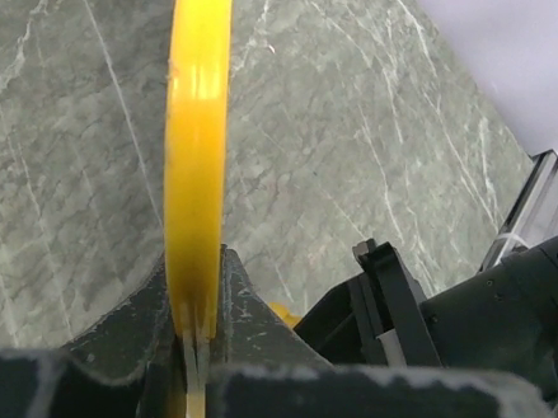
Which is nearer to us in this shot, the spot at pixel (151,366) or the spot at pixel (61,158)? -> spot at pixel (151,366)
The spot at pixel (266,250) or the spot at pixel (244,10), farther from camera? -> spot at pixel (244,10)
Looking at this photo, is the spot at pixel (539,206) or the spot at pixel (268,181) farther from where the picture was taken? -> spot at pixel (539,206)
